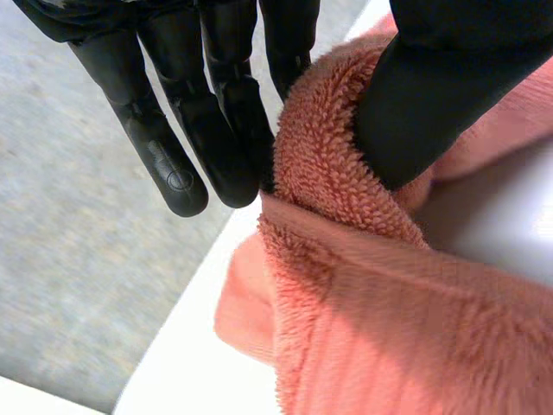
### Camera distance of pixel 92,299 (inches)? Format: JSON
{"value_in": 24.0}

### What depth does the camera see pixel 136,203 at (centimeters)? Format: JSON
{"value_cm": 62.9}

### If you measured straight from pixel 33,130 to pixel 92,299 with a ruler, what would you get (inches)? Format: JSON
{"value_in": 12.2}

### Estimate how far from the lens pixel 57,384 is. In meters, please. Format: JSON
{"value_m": 0.597}

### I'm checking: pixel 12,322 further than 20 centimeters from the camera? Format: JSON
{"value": true}

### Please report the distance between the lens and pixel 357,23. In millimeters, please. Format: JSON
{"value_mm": 751}

